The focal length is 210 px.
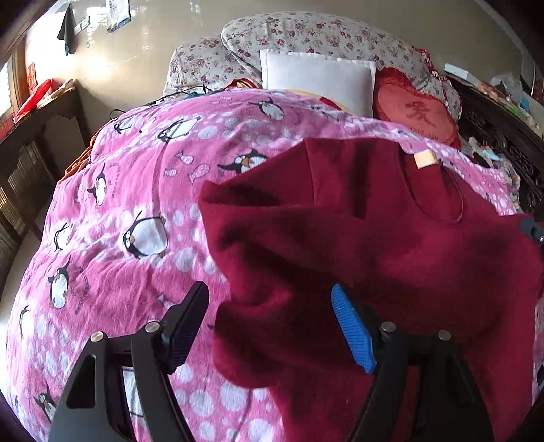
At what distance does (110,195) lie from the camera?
176 millimetres

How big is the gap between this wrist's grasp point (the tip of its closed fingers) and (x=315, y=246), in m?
0.038

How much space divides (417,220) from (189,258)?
20.8 cm

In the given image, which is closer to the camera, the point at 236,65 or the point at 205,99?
the point at 205,99

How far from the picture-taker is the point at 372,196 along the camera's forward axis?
17.0cm

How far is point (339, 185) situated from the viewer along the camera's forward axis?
0.517ft

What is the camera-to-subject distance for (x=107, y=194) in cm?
17.8

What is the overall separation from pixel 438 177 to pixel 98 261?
35.3 cm

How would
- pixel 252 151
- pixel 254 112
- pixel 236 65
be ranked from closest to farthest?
pixel 252 151, pixel 254 112, pixel 236 65

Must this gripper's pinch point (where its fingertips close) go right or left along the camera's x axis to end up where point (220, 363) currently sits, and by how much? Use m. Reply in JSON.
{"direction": "left", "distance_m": 0.030}

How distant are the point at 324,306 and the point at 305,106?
310 millimetres

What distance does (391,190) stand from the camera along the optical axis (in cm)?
17.3

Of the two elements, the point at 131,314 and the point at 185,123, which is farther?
the point at 185,123

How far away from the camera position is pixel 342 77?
51.2 centimetres

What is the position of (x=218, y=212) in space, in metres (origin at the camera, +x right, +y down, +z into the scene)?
(-0.032, -0.010, 0.127)

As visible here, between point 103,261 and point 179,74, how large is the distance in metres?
0.799

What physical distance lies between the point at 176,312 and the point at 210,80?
809 millimetres

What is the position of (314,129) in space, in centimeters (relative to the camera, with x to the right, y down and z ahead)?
(6.2, -13.9, 26.6)

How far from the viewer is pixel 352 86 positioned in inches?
20.45

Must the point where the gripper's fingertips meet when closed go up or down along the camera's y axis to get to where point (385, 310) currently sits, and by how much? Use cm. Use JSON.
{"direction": "down", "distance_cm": 2.5}

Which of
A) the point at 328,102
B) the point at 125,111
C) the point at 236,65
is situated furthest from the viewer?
the point at 125,111

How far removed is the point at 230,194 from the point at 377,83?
80.3cm

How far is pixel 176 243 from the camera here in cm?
16.6

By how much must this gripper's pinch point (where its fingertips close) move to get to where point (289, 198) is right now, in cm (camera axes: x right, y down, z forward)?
(1.5, -5.7, 2.4)

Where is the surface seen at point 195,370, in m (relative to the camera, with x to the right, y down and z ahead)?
(-0.054, 0.102, 0.118)

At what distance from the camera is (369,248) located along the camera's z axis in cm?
14.2

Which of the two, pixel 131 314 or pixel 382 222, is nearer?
pixel 131 314
